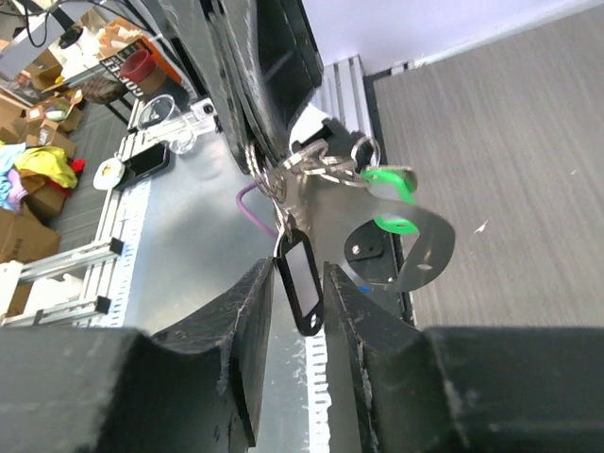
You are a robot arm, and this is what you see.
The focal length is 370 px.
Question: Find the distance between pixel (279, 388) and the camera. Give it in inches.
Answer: roughly 18 inches

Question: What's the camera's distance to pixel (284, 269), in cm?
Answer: roughly 14 centimetres

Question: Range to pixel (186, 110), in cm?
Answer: roughly 83 centimetres

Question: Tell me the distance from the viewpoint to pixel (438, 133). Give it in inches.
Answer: roughly 21 inches

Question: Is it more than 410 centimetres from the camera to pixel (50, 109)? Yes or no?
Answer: no

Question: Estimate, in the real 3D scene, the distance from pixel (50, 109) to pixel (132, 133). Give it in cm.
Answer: roughly 235 centimetres

